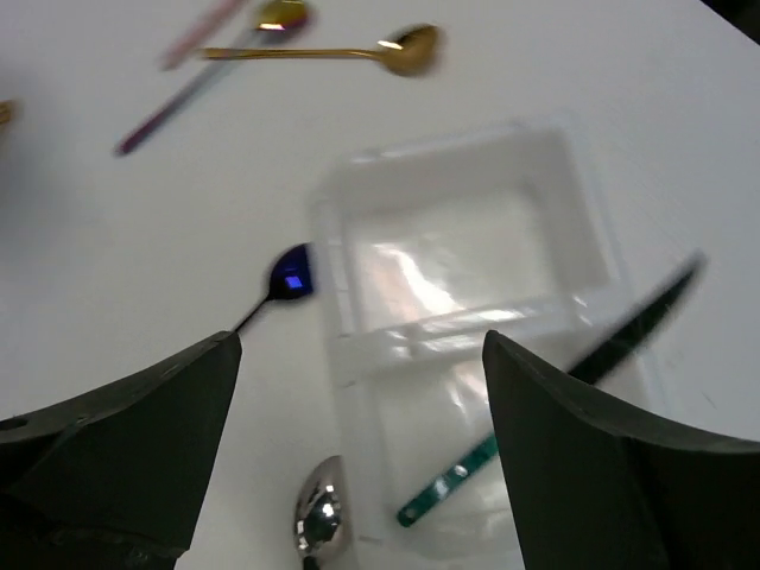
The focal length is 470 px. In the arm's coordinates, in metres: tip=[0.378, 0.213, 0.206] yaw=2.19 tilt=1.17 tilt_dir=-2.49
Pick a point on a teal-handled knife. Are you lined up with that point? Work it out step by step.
Teal-handled knife: pixel (634, 329)
Spot straight below the gripper: (390, 388)
Error right in the picture: about 0.135 m
Error up in the picture: about 0.025 m
Picture right, in the arm's axes = (cos(yaw), sin(yaw)) = (cos(2.19), sin(2.19)) = (-0.580, 0.814)
Picture up, in the arm's axes = (-sin(yaw), cos(yaw)) = (-0.814, -0.580)
Move = error right * picture right + error up * picture up = 0.135 * (-0.580, 0.814) + 0.025 * (-0.814, -0.580) = (-0.099, 0.095) m
New position = tip + move = (0.378, 0.213) + (-0.099, 0.095) = (0.279, 0.308) m
Distance to move = sqrt((-0.099)^2 + 0.095^2) = 0.137 m
Lined up (within 0.02 m)? 0.137 >= 0.02, so no
